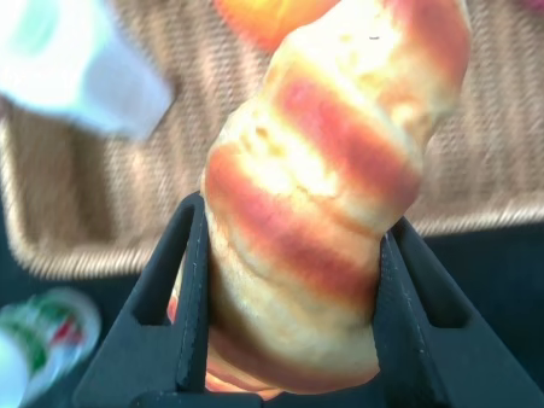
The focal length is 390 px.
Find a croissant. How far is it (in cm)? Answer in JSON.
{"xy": [313, 176], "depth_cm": 8.4}
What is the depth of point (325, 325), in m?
0.10
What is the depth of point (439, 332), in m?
0.07
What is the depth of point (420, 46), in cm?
7.9
